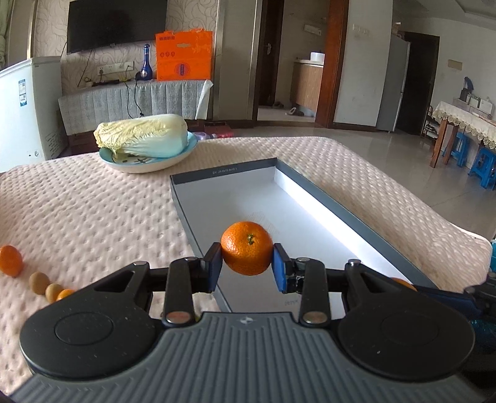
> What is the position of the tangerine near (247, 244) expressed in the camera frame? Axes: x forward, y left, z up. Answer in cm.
14.1, 0.0, -3.1
